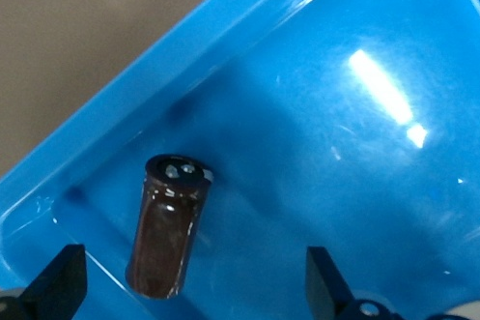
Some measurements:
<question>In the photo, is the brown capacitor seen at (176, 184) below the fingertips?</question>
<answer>No.</answer>
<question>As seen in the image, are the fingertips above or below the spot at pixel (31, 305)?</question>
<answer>In the image, the fingertips are above the spot at pixel (31, 305).</answer>
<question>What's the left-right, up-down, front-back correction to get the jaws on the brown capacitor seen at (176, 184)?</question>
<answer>0.7 cm to the left, 3.9 cm up and 0.8 cm back in the hand's frame.</answer>
